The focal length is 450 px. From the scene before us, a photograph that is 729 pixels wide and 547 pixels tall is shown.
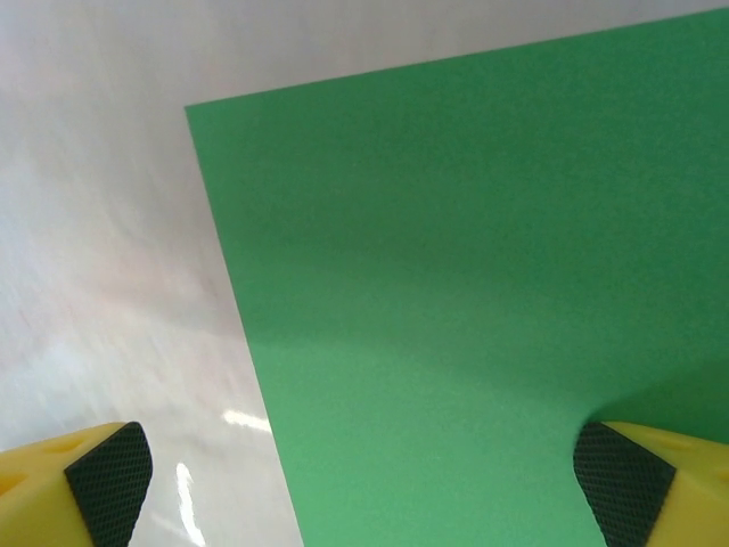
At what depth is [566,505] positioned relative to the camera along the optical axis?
9.8cm

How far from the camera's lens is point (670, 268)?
7.2 centimetres

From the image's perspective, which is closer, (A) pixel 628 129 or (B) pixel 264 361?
(A) pixel 628 129

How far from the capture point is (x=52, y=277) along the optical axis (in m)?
0.124

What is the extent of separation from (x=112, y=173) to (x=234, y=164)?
33 millimetres

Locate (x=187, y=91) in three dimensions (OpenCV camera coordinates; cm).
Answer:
(-3.4, -3.6, 8.8)

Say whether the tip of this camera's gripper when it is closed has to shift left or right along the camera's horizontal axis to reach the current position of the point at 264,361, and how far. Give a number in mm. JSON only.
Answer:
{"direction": "left", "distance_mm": 25}

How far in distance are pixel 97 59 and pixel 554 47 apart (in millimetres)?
87

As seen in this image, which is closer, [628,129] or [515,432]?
[628,129]

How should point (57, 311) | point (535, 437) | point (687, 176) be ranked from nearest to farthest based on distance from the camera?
point (687, 176), point (535, 437), point (57, 311)

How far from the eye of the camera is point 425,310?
3.54 inches

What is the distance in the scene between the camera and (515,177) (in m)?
0.074

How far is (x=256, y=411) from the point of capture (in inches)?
4.67

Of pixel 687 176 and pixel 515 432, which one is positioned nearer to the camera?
pixel 687 176

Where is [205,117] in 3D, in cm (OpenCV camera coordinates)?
(-3.1, -3.1, 8.9)

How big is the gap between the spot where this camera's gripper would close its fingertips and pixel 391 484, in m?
0.028

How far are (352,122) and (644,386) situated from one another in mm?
72

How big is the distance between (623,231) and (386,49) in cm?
4.9

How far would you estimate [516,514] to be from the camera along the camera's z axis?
103 mm

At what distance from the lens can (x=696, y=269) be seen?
71mm

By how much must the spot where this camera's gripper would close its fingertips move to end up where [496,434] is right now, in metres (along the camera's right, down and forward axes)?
(0.028, -0.001, 0.004)

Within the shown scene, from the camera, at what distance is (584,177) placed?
0.233 feet

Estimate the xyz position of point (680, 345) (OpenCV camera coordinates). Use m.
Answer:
(0.055, 0.012, 0.076)

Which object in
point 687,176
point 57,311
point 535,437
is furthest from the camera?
point 57,311

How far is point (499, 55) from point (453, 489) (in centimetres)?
9.3

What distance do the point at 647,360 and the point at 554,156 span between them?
0.041 meters

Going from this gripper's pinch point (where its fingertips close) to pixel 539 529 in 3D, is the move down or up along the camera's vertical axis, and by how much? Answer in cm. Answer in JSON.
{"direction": "down", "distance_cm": 2.4}
